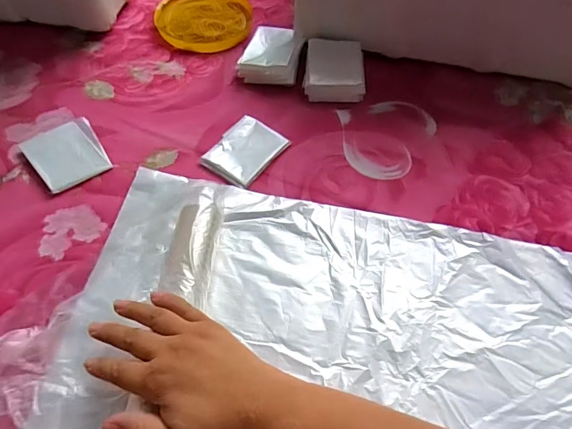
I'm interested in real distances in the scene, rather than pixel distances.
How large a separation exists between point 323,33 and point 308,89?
9.3 centimetres

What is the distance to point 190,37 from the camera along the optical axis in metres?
0.561

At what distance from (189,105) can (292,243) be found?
0.744 ft

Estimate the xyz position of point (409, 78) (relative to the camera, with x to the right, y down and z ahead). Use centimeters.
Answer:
(15.9, -17.3, 53.8)

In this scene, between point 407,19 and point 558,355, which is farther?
point 407,19

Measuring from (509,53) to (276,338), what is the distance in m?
0.440

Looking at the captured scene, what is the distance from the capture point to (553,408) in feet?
1.110

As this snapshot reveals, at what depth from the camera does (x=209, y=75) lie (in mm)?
535

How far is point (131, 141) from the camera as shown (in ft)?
1.571

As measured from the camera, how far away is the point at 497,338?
14.51 inches

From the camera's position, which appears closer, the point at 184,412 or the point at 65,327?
the point at 184,412

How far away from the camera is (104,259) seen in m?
0.391

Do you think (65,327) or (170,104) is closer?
(65,327)

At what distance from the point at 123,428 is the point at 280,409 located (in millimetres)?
105

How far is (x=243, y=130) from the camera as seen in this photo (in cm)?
48.3

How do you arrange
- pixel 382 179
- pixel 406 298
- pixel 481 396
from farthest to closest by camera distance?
pixel 382 179 > pixel 406 298 > pixel 481 396

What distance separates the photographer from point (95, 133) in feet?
1.561

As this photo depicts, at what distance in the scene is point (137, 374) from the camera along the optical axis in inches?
11.48

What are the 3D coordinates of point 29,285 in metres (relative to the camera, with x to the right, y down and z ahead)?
(-0.232, 0.065, 0.381)

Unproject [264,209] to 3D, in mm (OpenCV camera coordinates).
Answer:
(-22, -5, 428)

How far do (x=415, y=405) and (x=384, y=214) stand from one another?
0.584ft

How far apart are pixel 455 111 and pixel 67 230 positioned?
45.2cm

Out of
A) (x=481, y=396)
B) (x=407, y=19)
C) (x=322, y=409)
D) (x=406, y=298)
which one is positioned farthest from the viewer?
(x=407, y=19)
